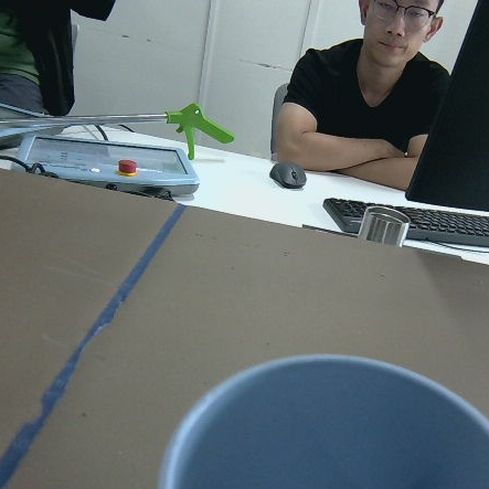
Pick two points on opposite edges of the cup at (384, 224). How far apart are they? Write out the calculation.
True span ≈ 5.5 cm
Opposite edges: (362, 219), (406, 230)
Apparent span = √((406 - 362)² + (230 - 219)²) = 45 px
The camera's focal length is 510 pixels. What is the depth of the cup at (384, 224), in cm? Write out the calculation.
Depth = focal length × true span / apparent span = 510 × 5.5 / 45 = 62.3 cm
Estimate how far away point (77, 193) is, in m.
0.556
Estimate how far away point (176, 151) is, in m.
1.037
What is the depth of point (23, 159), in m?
0.827
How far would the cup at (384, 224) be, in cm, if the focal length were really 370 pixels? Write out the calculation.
Depth = focal length × true span / apparent span = 370 × 5.5 / 45 = 45.2 cm
